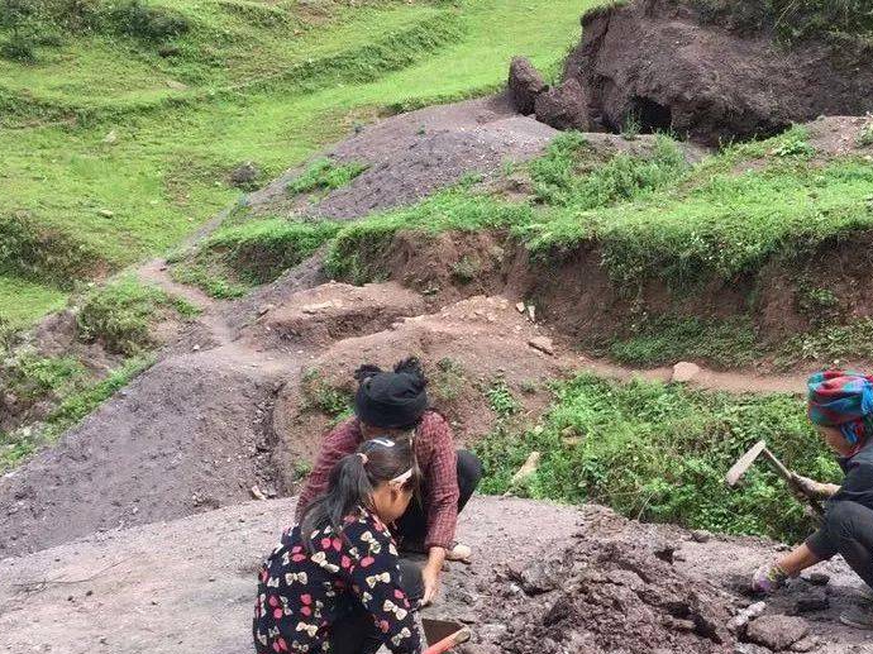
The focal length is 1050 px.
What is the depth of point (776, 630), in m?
4.840
